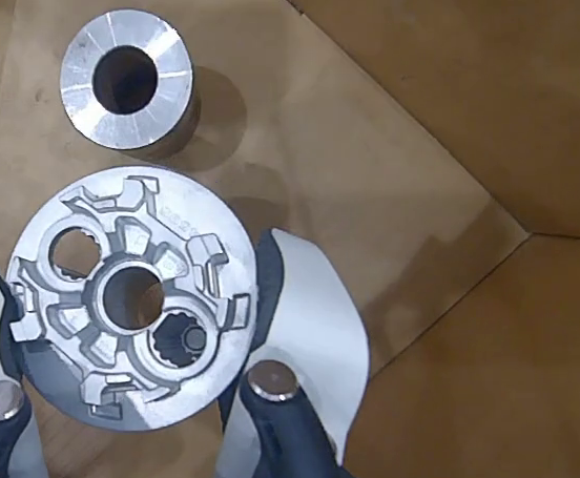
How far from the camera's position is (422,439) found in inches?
6.61

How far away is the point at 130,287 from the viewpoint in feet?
0.366

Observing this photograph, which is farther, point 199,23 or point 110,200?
point 199,23

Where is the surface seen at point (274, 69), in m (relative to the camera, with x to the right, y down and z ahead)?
(-0.005, -0.061, 0.191)

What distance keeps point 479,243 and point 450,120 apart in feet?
0.169

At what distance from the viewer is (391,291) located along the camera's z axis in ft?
0.672

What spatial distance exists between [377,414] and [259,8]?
0.499 feet

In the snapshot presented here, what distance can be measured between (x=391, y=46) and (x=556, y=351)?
3.88 inches

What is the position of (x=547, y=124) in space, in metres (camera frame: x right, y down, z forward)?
(0.063, -0.028, 0.142)

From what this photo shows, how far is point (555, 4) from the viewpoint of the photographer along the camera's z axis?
0.106 metres

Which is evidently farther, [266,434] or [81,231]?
[81,231]

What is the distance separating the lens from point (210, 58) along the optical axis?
18.8 centimetres

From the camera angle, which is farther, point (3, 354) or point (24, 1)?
point (24, 1)

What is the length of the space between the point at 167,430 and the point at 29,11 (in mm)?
176

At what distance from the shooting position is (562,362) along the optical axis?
0.154 m

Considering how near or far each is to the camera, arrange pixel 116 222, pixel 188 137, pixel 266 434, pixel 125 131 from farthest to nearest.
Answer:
1. pixel 188 137
2. pixel 125 131
3. pixel 116 222
4. pixel 266 434

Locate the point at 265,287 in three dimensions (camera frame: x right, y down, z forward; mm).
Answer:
(-5, 11, 105)

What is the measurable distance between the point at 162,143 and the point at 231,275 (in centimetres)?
6.4

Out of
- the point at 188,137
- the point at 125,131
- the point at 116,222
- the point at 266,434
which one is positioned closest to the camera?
the point at 266,434

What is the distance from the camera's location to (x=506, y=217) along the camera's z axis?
206 mm

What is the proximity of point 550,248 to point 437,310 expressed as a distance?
0.042 m

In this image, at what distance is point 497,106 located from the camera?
152 mm

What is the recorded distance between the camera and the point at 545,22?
11.2 cm
